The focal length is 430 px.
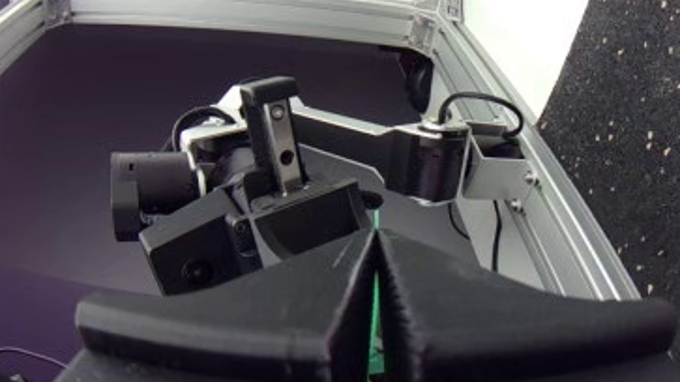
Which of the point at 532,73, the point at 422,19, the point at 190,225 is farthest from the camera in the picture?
the point at 422,19

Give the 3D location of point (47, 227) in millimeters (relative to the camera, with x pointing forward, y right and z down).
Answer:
(598, -494, 82)

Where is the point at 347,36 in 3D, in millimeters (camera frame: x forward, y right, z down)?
(711, 11, -269)

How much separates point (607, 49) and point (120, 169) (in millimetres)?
398

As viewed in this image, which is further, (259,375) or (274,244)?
(274,244)

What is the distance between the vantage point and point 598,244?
1.038 feet

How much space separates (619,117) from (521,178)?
13.1cm

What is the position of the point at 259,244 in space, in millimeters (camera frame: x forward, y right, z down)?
(169, -32, 22)

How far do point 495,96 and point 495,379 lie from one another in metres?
0.50

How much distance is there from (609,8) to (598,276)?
238 mm

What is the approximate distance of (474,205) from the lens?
2.010 ft

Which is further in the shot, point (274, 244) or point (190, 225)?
point (190, 225)

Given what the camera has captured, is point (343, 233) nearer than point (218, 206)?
Yes

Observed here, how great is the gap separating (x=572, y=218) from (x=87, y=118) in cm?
85.7

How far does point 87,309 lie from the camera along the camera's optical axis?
42 millimetres

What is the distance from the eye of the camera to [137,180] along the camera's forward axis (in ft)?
0.80

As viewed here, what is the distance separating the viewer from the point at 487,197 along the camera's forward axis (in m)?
0.44

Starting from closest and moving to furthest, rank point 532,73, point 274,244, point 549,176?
point 274,244 < point 549,176 < point 532,73

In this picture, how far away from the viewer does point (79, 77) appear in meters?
0.83

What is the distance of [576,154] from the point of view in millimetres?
366

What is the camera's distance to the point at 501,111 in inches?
18.63

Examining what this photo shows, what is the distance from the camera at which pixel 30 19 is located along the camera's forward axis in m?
0.55

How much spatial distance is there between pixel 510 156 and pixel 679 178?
203 millimetres
